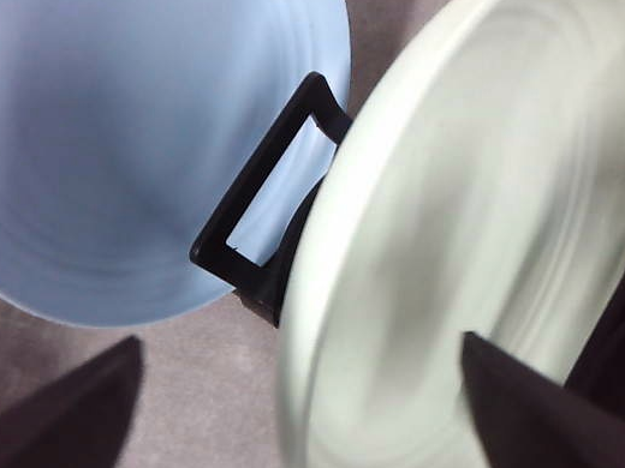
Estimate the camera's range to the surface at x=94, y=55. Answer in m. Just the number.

0.209

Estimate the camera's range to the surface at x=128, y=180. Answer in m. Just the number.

0.241

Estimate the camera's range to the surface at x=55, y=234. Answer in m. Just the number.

0.215

